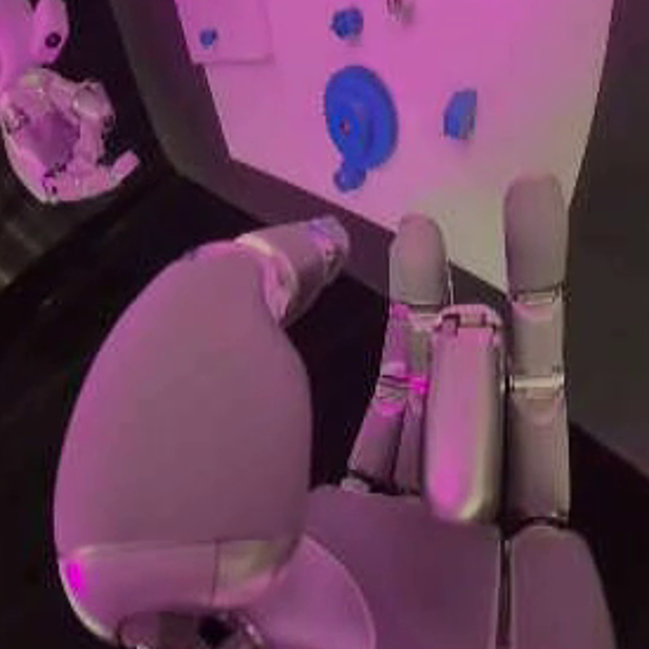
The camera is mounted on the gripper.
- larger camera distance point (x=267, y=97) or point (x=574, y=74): Point (x=267, y=97).
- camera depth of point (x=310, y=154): 0.275 m.
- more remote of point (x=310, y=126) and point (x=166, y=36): Point (x=166, y=36).
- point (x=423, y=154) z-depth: 0.189 m.
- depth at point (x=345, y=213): 0.281 m.
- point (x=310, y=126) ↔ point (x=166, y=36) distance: 0.291 m.
